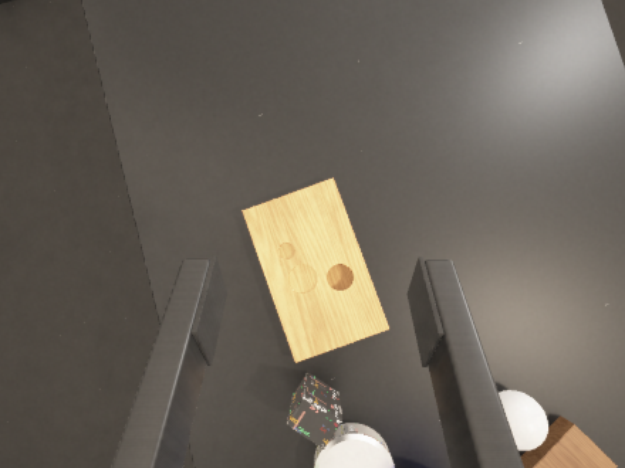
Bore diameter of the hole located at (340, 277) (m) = 0.03
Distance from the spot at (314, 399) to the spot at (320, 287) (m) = 0.11
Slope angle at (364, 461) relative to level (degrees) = 0
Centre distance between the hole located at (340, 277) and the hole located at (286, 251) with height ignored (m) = 0.07
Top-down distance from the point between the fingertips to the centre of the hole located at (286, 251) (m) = 0.04
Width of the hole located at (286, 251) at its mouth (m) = 0.02
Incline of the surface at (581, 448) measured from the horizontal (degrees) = 0
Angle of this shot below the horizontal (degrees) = 84
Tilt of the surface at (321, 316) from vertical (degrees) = 90
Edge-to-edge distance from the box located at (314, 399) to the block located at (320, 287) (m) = 0.02
